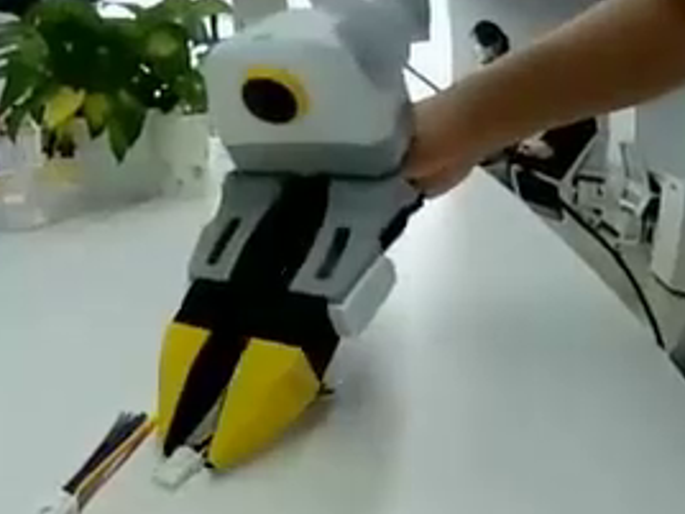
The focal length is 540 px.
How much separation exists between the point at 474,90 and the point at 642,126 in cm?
553.4

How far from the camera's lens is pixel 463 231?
564 millimetres

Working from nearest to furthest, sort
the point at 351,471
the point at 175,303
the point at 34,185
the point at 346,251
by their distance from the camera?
the point at 351,471, the point at 346,251, the point at 175,303, the point at 34,185

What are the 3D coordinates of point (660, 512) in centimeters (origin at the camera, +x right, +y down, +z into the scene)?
(13.0, 8.5, 16.6)

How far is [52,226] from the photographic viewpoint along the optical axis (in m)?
0.578

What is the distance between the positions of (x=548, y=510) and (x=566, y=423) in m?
0.063

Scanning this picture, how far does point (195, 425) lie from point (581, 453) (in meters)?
0.159

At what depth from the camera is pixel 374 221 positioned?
21.1cm

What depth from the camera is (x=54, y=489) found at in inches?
6.17

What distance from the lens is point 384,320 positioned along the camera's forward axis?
0.317 meters

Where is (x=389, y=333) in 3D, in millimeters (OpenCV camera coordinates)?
(27, 42, 299)

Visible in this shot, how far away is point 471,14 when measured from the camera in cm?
538.9

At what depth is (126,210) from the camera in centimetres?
62.9

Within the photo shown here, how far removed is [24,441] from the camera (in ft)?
0.599

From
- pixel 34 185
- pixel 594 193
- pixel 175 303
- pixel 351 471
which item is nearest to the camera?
pixel 351 471

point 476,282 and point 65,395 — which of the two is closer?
point 65,395

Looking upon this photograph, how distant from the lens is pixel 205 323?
0.197 metres

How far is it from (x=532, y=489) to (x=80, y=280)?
34.5cm

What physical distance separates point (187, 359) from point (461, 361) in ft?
0.479

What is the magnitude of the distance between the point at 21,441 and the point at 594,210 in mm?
5858

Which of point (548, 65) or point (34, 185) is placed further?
point (34, 185)

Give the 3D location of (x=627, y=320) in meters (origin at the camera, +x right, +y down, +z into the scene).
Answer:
(0.213, 0.032, 0.359)

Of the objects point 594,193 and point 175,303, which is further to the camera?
point 594,193
